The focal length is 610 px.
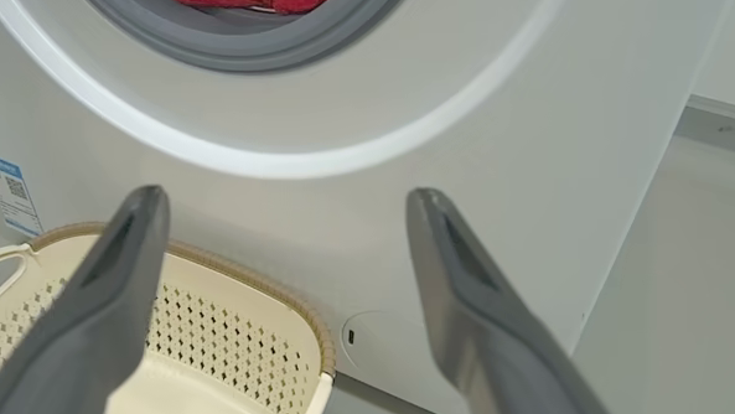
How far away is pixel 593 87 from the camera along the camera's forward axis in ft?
1.06

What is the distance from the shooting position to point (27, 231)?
60.4 centimetres

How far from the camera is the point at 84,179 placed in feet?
1.68

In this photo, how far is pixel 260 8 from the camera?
46.0 cm

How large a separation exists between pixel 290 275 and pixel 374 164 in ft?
0.47

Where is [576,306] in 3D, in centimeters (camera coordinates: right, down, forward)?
(13.0, 6.2, 41.6)

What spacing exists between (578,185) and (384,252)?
0.14 meters

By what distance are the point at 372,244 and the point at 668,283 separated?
447mm

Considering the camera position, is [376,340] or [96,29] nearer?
[96,29]

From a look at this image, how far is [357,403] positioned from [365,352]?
0.08 metres

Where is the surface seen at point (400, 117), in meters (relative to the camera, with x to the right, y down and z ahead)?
(0.019, -0.057, 0.387)

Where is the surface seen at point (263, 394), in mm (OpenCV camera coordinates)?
(-91, 162, 526)

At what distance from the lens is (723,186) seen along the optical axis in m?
0.89

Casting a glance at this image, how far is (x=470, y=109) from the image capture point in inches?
13.89

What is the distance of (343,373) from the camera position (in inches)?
23.17

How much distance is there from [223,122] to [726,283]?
605mm

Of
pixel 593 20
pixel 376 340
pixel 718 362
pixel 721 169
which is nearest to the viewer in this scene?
pixel 593 20

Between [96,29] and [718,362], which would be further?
[718,362]

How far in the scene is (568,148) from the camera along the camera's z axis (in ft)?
1.15

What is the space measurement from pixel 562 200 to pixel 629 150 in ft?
0.15

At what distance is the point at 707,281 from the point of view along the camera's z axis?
29.43 inches

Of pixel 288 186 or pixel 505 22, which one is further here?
pixel 288 186

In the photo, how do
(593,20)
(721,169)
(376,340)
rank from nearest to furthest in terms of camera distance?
1. (593,20)
2. (376,340)
3. (721,169)
